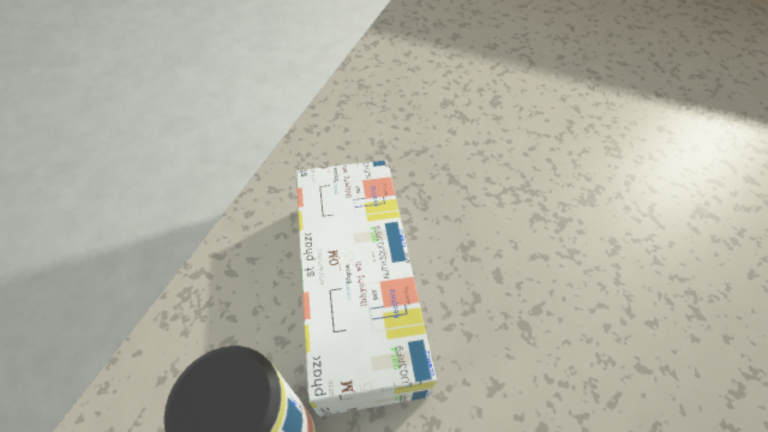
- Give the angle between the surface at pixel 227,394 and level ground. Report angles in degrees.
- 0°
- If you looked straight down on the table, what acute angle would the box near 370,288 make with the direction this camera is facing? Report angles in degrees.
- 10°
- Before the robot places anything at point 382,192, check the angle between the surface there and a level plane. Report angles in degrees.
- 0°
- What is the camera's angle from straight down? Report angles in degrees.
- 35°
